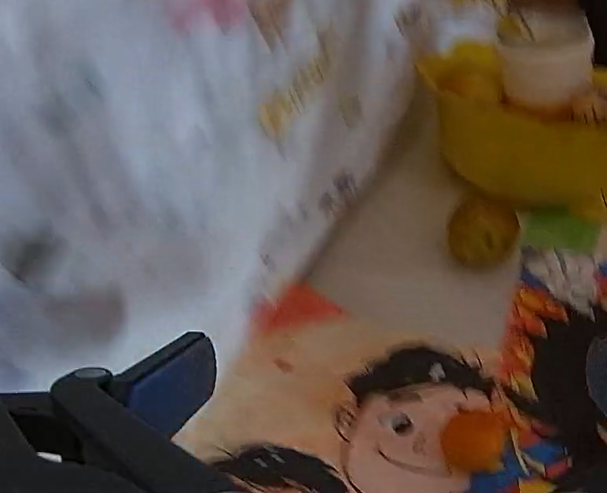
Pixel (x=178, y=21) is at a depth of 15.6 centimeters.
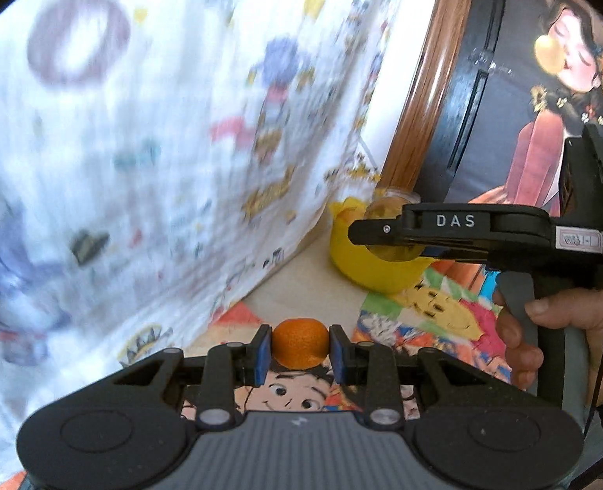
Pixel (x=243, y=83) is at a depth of 12.9 centimeters.
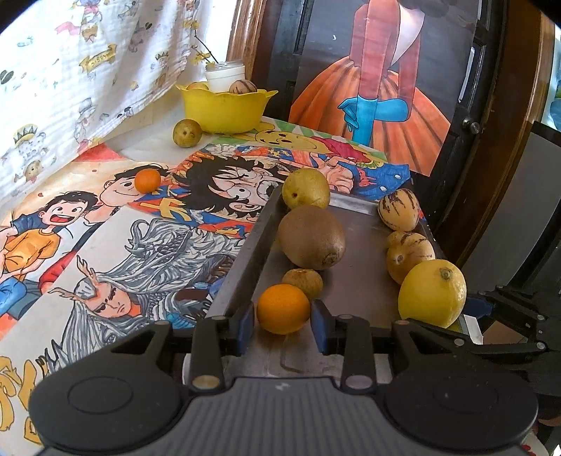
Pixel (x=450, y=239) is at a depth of 89.2 centimeters.
